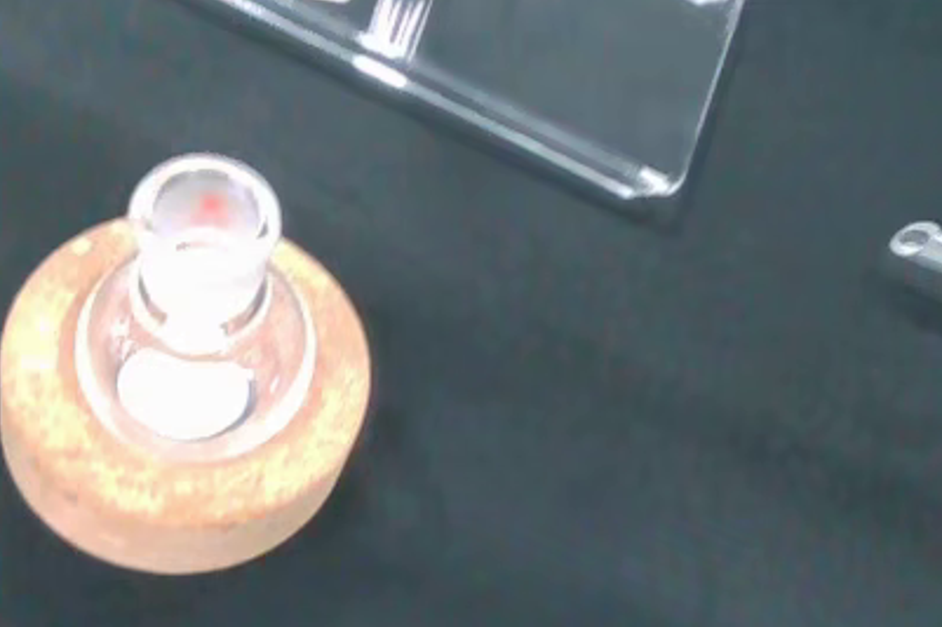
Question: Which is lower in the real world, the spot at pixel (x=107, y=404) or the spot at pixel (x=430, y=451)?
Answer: Of the spot at pixel (x=107, y=404) and the spot at pixel (x=430, y=451), the spot at pixel (x=430, y=451) is lower.

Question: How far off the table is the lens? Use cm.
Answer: The camera is 32.5cm above the table.

